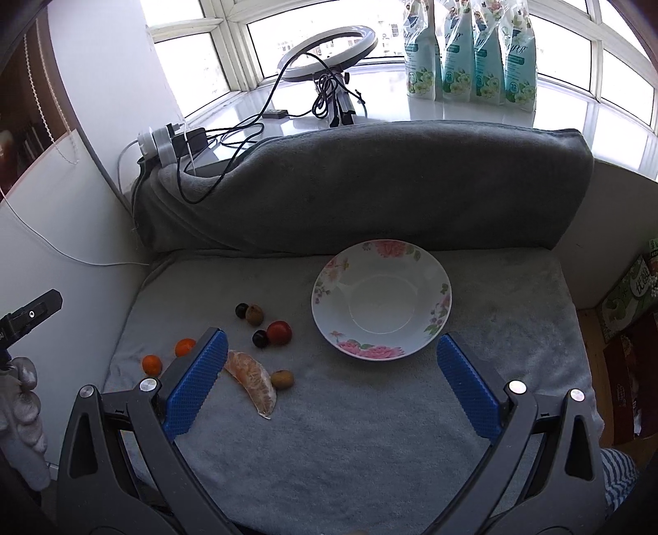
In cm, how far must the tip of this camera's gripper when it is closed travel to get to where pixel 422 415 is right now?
19.3

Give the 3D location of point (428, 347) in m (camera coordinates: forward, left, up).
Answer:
(0.280, -0.119, -0.106)

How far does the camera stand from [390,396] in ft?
0.828

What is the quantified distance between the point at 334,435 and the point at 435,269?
0.793ft

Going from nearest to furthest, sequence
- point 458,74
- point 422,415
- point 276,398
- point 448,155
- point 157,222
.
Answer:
point 422,415 < point 448,155 < point 276,398 < point 458,74 < point 157,222

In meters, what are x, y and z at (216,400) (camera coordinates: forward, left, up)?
(0.283, 0.154, -0.193)

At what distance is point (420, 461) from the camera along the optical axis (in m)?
0.190

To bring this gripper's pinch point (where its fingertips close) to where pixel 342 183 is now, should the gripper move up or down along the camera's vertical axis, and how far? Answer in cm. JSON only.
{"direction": "up", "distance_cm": 12.9}

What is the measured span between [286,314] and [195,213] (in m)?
0.228

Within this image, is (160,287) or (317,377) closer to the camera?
(317,377)

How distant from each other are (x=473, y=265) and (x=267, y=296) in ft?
1.050

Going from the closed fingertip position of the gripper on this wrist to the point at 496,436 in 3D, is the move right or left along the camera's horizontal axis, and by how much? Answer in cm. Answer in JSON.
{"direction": "right", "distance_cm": 5.0}

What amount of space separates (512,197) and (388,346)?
25.0 centimetres

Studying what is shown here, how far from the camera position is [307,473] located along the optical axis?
205 millimetres

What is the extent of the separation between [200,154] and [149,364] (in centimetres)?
36.2

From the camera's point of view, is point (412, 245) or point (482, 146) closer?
point (482, 146)

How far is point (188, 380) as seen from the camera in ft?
0.236

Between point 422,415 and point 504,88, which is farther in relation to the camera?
point 504,88

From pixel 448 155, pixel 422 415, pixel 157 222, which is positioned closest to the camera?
pixel 422 415

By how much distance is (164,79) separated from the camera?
0.450 metres

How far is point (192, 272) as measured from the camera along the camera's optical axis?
0.458m

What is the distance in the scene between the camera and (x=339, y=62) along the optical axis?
38.9 centimetres

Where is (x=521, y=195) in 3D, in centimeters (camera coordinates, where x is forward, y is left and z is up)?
(25.6, -25.1, 8.4)

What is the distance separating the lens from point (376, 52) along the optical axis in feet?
2.351

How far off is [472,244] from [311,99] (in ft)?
1.413

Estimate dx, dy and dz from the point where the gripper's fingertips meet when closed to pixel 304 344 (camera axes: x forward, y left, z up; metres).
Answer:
(0.191, 0.034, -0.075)

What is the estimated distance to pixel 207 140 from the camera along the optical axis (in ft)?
1.275
